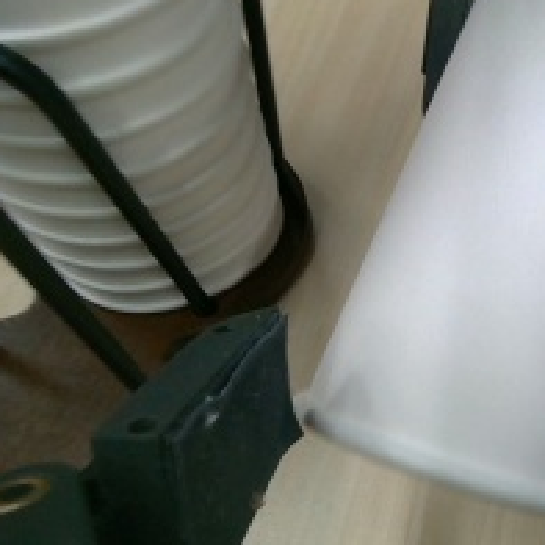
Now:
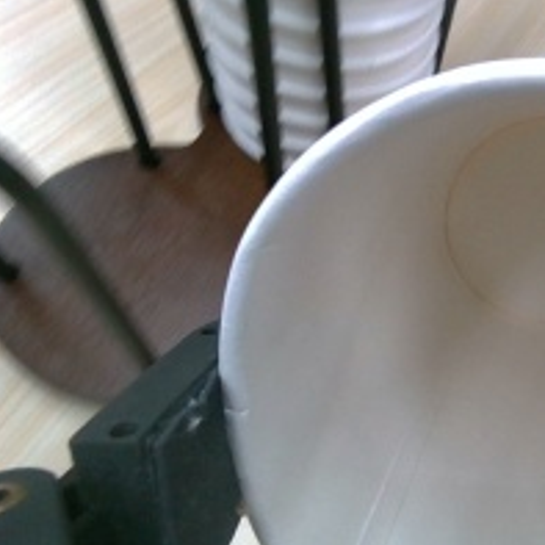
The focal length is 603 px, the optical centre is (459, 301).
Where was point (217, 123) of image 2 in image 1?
[50, 279]
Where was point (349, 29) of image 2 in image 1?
[137, 170]
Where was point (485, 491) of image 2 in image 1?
out of view
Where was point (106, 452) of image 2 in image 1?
on the gripper
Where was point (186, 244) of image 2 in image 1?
[41, 434]
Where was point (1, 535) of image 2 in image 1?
on the gripper
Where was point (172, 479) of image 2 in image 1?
on the gripper
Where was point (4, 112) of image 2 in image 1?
out of view
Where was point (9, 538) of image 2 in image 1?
on the gripper
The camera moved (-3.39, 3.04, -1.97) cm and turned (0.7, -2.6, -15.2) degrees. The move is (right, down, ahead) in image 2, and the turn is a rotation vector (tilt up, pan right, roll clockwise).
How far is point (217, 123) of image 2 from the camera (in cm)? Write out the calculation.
Same point in image 1: (50, 279)
Lens distortion: small
With the camera's turn undone = (50, 279) rotated by (-0.7, 2.6, 15.2) degrees = (107, 187)
Parallax in x = 107 - 217 = -110 px
Pixels from centre = 107 - 459 = -352 px
Depth = (focal length · move right - pixels from centre · move ahead) / parallax = (603 · (-3.39) - (-352) · (-1.97)) / (-110) = (-2044.17 - 693.44) / (-110) = -2737.61 / (-110) = 24.9 cm
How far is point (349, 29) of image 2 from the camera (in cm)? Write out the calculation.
Same point in image 1: (137, 170)
Lens distortion: small
With the camera's turn undone = (137, 170) rotated by (-0.7, 2.6, 15.2) degrees = (215, 106)
Parallax in x = 215 - 349 = -134 px
Pixels from centre = 215 - 459 = -244 px
Depth = (focal length · move right - pixels from centre · move ahead) / parallax = (603 · (-3.39) - (-244) · (-1.97)) / (-134) = (-2044.17 - 480.68) / (-134) = -2524.85 / (-134) = 18.8 cm
